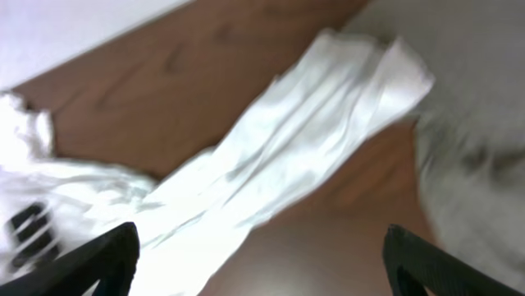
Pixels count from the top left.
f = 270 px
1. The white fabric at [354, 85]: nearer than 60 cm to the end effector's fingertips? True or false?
True.
